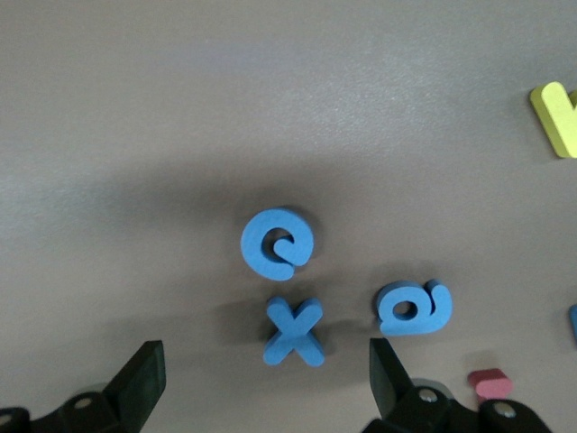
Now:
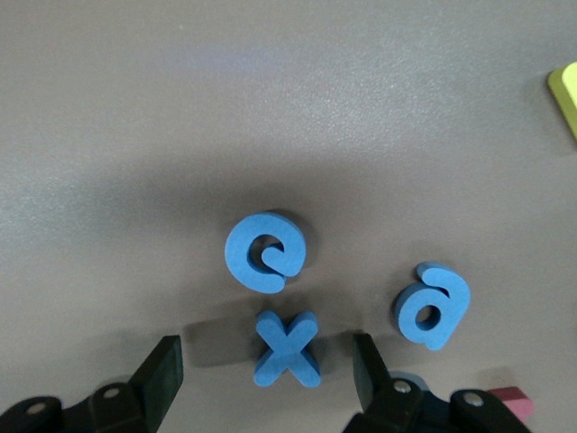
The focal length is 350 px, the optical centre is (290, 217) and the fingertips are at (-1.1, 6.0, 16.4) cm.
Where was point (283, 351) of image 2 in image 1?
[290, 333]
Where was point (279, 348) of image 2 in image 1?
[288, 330]
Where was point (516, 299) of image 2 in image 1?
[499, 291]
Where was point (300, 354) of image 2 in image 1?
[306, 336]
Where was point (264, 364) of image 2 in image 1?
[273, 345]
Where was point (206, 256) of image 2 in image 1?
[221, 247]
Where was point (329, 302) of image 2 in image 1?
[333, 290]
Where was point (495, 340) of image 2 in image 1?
[480, 327]
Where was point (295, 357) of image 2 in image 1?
[301, 339]
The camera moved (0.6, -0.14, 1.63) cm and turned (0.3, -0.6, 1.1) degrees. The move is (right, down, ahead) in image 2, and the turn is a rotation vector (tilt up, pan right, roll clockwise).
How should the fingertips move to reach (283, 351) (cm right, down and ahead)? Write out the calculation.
Same point in image 1: (290, 333)
Lens distortion: small
Without the rotation = (290, 333) rotated by (-0.3, 0.6, -1.1) degrees = (296, 335)
Shift in y = 335 - 351 = -16 px
Pixels from centre = 335 - 217 = 118 px
Depth = (focal length * move down - pixels from centre * move ahead) / shift = (350 * (-0.14) - 118 * 1.63) / (-16) = (-49 - 192.34) / (-16) = -241.34 / (-16) = 15.1 cm
Right of the camera = (x - centre x) * depth / focal length = (283 - 290) * 15.1 / 350 = -0.3 cm
Down from the camera = (y - centre y) * depth / focal length = (351 - 217) * 15.1 / 350 = 5.8 cm
Offset = (right, down, depth) - fingertips = (-0.3, 5.8, 15.1) - (-1.1, 6.0, 16.4) = (0.8, -0.2, -1.3) cm
Between the fingers? yes
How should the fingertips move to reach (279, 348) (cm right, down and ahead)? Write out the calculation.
Same point in image 1: (288, 330)
Lens distortion: small
Without the rotation = (288, 330) rotated by (-0.3, 0.6, -1.1) degrees = (294, 332)
Shift in y = 332 - 348 = -16 px
Pixels from centre = 332 - 217 = 115 px
Depth = (focal length * move down - pixels from centre * move ahead) / shift = (350 * (-0.14) - 115 * 1.63) / (-16) = (-49 - 187.45) / (-16) = -236.45 / (-16) = 14.8 cm
Right of the camera = (x - centre x) * depth / focal length = (279 - 290) * 14.8 / 350 = -0.5 cm
Down from the camera = (y - centre y) * depth / focal length = (348 - 217) * 14.8 / 350 = 5.5 cm
Offset = (right, down, depth) - fingertips = (-0.5, 5.5, 14.8) - (-1.1, 6.0, 16.4) = (0.6, -0.5, -1.6) cm
Between the fingers? yes
